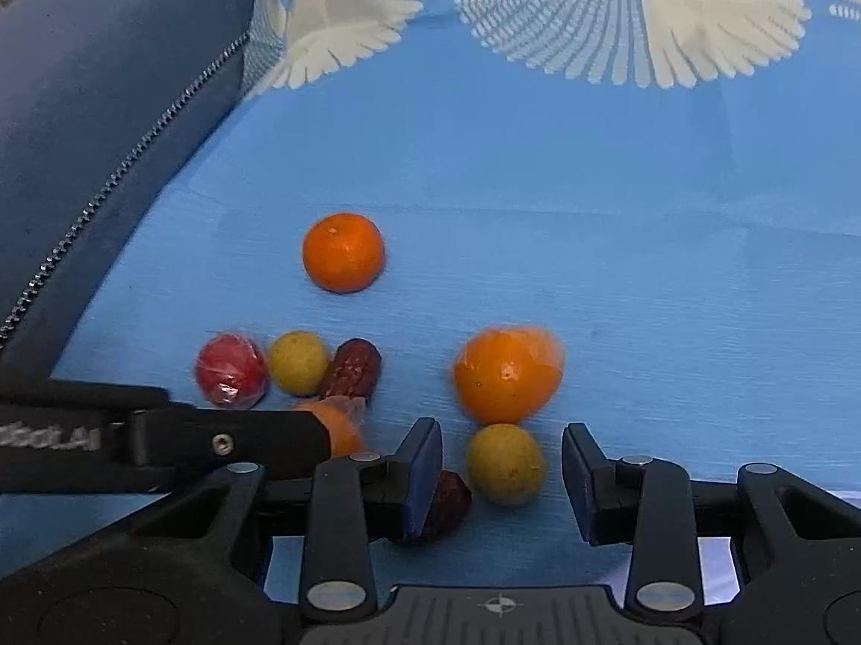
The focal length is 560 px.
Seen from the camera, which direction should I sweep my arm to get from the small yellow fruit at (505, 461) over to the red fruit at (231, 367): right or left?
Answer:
Left
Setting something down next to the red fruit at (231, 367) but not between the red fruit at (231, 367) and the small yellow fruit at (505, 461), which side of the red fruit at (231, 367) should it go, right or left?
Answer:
Left
